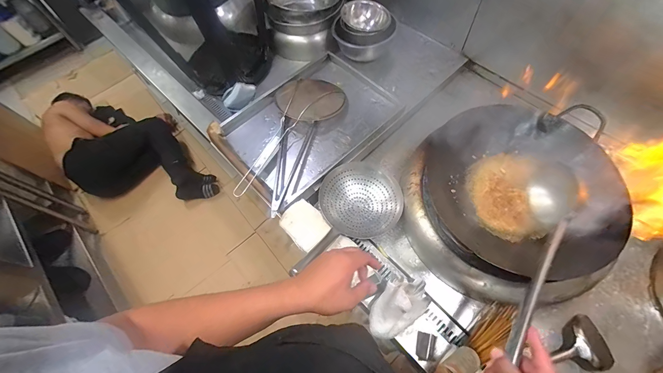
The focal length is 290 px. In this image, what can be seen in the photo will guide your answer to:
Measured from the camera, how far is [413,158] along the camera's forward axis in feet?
2.916

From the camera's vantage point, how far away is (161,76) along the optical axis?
1144mm

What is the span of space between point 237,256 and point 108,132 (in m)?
1.120

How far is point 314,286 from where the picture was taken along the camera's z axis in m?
0.435

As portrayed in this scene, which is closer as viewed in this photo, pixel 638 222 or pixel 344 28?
pixel 638 222

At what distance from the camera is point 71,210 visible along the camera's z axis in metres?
1.638

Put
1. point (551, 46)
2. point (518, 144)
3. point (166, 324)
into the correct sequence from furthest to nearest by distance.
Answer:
point (551, 46) > point (518, 144) > point (166, 324)

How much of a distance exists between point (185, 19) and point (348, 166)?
1.024m

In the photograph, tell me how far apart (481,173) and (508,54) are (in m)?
0.521

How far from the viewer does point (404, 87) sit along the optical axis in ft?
3.266

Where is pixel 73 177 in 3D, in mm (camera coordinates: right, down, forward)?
(-1512, -52, 1706)

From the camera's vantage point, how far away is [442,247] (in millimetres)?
741

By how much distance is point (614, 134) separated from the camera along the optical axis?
0.776 meters

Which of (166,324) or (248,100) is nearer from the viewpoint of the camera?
(166,324)

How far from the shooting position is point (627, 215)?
612 mm

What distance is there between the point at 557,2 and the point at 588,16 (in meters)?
0.093

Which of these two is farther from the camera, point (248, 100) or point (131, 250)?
point (131, 250)

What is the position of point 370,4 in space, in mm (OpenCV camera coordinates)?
(136, -630, 1011)

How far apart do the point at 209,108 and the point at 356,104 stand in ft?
2.078

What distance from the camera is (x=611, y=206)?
0.637 meters

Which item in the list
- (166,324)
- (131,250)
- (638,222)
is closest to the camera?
(166,324)

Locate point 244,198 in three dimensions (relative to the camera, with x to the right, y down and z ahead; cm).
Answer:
(-51.5, 7.1, 172.6)

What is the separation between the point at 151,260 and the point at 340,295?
164.7cm
